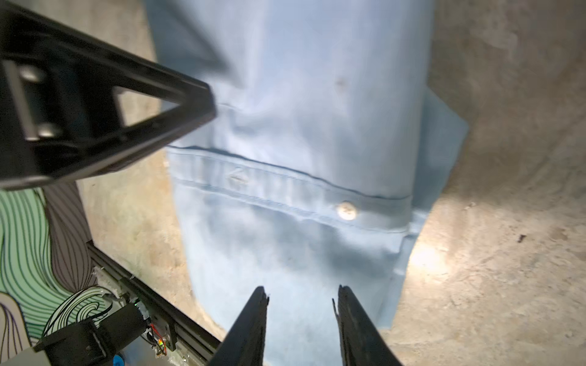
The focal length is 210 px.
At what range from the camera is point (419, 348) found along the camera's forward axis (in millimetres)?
151

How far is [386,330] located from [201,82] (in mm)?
206

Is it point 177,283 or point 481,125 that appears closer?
point 481,125

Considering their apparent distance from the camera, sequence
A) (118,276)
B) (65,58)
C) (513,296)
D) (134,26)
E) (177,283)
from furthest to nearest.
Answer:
(118,276) → (177,283) → (134,26) → (513,296) → (65,58)

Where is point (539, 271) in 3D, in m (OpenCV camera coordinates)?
(0.126, 0.045, 0.108)

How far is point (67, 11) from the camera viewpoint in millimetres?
315

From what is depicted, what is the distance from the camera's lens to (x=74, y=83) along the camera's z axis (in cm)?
9.8

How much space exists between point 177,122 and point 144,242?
36.1 cm

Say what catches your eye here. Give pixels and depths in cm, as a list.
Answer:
- button placket (345, 210): 13.1 cm

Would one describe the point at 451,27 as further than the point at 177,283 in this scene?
No

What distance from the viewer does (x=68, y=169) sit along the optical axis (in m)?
0.088

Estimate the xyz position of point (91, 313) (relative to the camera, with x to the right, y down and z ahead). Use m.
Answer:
(-0.623, 0.369, 0.610)

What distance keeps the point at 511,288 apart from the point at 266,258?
0.151 metres

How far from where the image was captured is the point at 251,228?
156mm

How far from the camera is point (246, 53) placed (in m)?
0.124

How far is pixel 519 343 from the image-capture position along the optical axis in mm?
120

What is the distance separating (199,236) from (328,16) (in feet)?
0.584

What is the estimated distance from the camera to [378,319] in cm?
15.4
